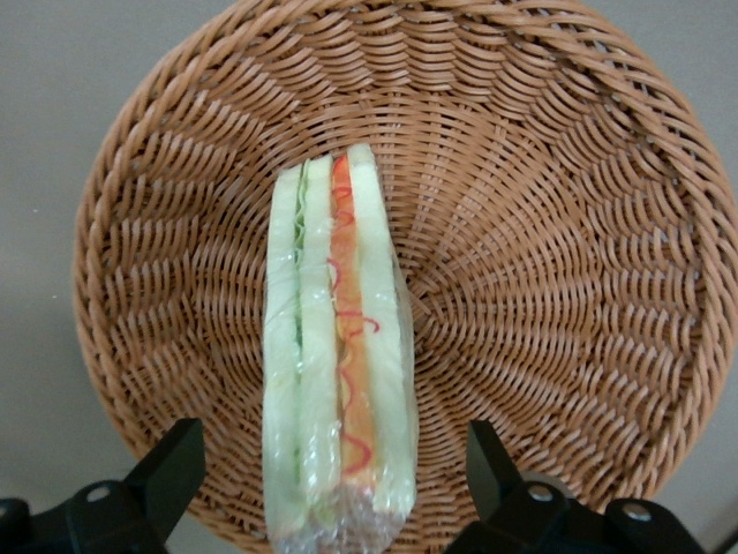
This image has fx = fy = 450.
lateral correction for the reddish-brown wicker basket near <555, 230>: right
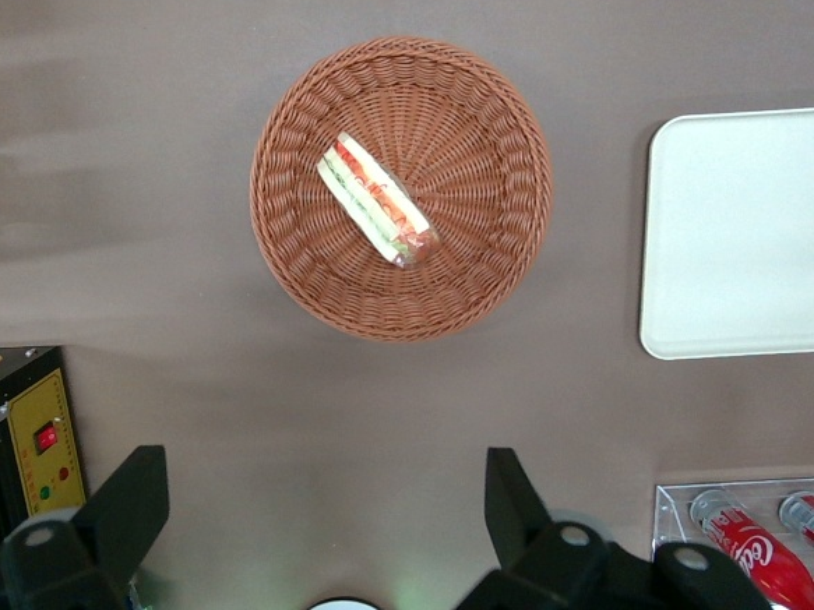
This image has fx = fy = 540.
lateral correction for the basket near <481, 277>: right
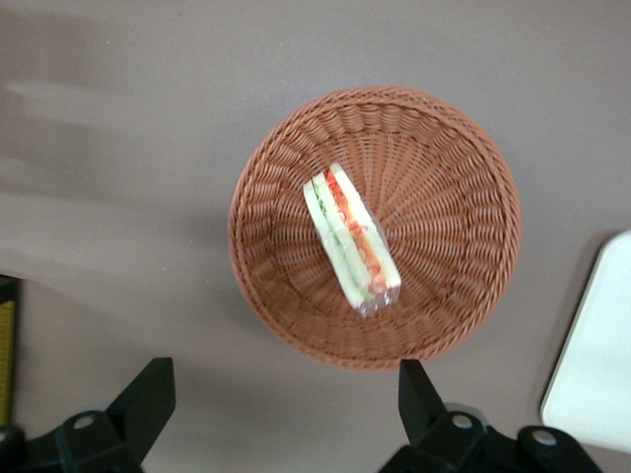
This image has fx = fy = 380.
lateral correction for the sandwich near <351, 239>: right
